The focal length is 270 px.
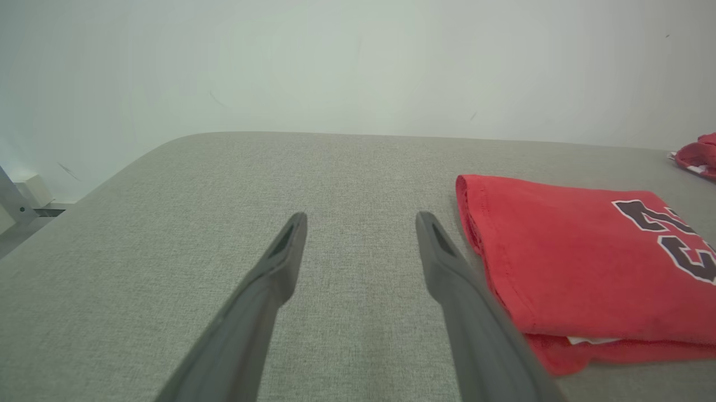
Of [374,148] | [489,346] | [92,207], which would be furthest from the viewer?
[374,148]

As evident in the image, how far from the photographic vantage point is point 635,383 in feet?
0.525

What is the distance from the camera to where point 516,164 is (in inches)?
14.88

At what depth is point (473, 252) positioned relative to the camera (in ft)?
0.758

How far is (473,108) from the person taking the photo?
0.629 metres

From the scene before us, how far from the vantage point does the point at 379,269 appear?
219 millimetres

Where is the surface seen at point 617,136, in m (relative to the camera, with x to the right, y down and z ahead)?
(0.654, -0.197, 0.658)

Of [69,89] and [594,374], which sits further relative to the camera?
[69,89]

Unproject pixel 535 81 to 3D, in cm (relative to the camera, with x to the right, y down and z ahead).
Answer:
(39.6, -29.9, 59.3)

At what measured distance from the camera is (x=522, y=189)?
26.4 centimetres

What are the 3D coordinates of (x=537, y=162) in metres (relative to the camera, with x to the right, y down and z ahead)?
(0.259, -0.074, 0.388)

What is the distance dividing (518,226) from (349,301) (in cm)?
15.4

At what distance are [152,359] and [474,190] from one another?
281 millimetres

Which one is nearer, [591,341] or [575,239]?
[591,341]

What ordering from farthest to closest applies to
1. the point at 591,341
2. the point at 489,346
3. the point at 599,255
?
1. the point at 599,255
2. the point at 591,341
3. the point at 489,346

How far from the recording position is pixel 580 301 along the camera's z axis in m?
0.174

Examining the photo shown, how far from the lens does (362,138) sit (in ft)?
1.477

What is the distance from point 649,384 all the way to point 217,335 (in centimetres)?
25.3

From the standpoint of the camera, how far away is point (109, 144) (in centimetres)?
65.3

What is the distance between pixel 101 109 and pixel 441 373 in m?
0.861

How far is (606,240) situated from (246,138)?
47.4cm

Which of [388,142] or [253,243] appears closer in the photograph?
[253,243]

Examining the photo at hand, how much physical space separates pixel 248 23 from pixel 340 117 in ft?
0.854
